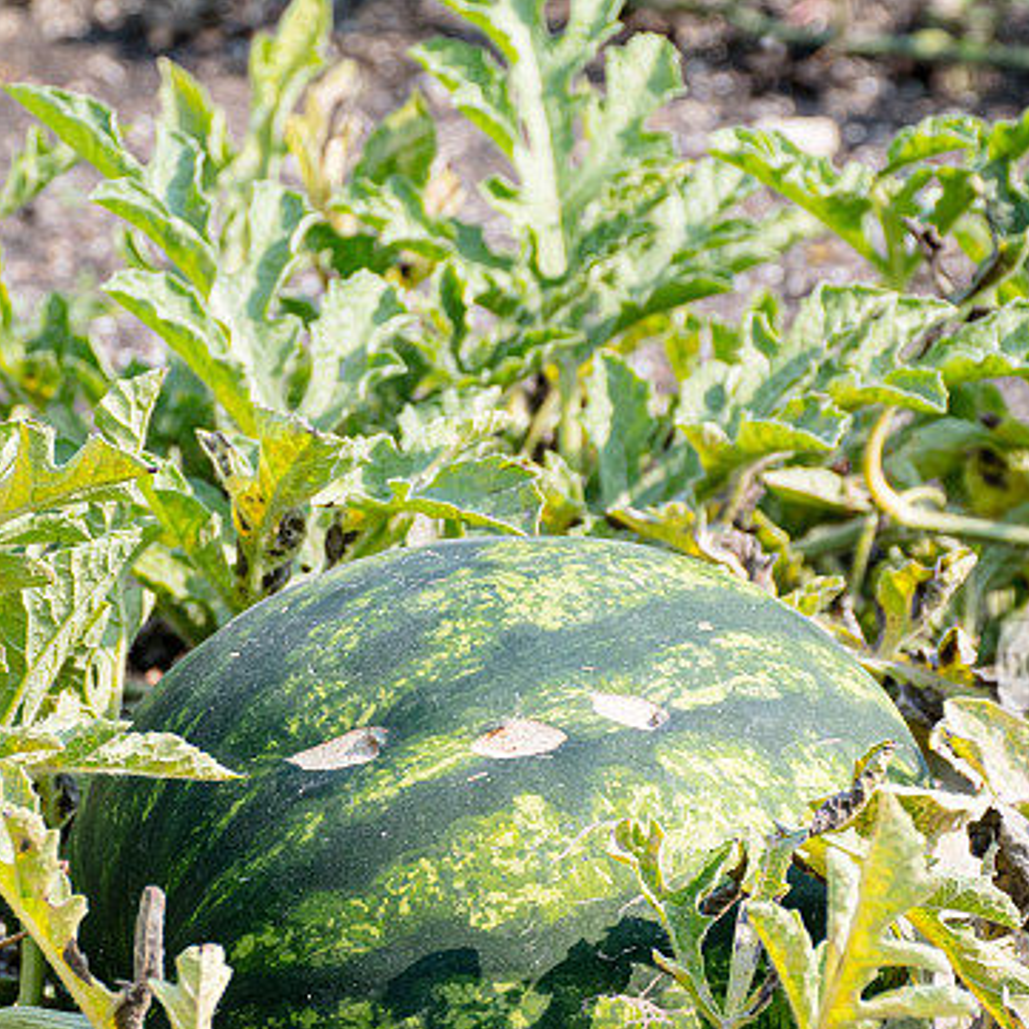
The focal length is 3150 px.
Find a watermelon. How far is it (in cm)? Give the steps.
Location: (466, 836)
Endpoints: (220, 1007), (808, 619)
Apparent span = √((808 - 220)² + (1007 - 619)²) = 704 px
True span ≈ 24.5 cm
Depth = focal length · true span / apparent span = 3150 · 24.5 / 704 = 109.6 cm
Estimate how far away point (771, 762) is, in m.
1.111
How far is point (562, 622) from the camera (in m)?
1.148
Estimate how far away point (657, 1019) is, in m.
1.057
